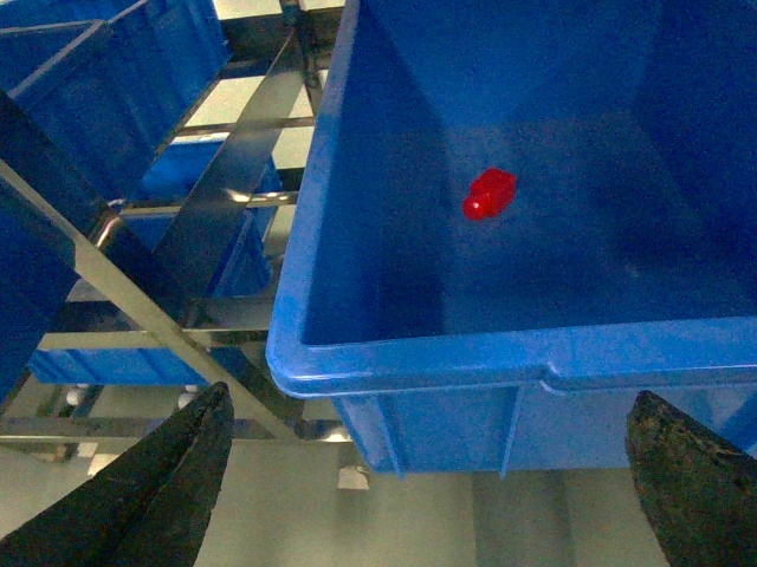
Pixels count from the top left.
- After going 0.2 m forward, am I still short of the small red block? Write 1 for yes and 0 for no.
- 1
